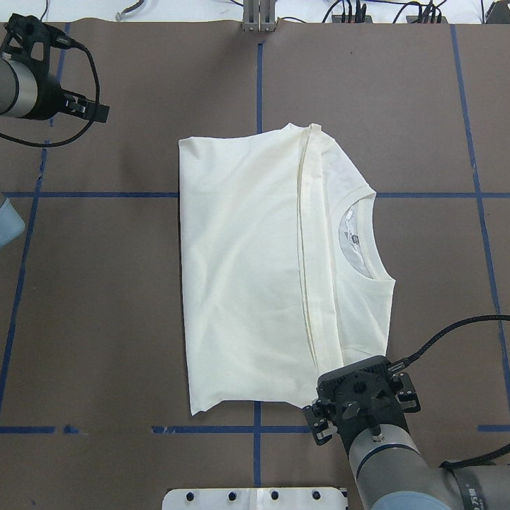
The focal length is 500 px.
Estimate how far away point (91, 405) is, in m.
0.766
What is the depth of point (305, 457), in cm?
74.4
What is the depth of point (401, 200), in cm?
89.7
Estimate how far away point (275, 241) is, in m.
0.856
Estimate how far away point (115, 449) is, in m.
0.742
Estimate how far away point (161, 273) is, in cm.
84.9
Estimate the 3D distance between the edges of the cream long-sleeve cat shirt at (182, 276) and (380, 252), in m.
0.340
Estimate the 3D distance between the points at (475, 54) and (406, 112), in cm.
21.1
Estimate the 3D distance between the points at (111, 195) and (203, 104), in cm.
25.6
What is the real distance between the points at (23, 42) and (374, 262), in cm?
62.1
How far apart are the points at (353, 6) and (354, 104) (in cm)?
30.6
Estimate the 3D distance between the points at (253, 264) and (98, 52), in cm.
56.4
